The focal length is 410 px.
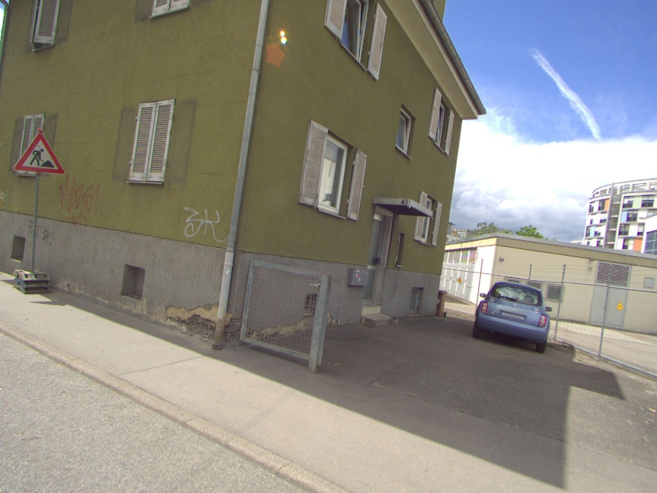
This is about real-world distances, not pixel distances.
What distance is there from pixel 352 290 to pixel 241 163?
3.82 m

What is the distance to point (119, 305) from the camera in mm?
6909

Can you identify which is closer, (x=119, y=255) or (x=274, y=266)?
(x=274, y=266)

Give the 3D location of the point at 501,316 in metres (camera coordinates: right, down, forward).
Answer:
(4.02, 1.56, 9.38)

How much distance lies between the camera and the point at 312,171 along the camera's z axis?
259 inches

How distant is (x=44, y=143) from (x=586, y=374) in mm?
11238

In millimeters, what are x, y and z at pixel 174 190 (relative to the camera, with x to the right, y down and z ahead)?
(-2429, -844, 6405)

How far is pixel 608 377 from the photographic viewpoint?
26.5ft

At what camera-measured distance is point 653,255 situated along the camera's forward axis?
2185 centimetres

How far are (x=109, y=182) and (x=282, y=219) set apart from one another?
3.58m

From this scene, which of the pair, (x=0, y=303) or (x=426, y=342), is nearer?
(x=0, y=303)

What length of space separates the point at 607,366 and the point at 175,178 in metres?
10.7

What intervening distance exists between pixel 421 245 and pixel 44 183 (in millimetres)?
9320

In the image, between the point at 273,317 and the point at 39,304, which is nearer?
the point at 273,317

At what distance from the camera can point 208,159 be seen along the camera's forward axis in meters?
6.08

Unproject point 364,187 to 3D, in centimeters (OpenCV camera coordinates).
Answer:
(73, -115, 830)

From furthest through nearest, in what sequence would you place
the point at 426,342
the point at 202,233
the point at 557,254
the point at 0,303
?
the point at 557,254, the point at 426,342, the point at 0,303, the point at 202,233

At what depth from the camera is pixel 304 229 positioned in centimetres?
669

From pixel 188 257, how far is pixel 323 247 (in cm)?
232

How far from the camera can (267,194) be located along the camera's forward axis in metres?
5.82

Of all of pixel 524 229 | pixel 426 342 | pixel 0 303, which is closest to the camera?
pixel 0 303

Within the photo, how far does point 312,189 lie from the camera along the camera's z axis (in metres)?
6.66

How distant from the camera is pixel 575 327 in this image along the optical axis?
65.2ft
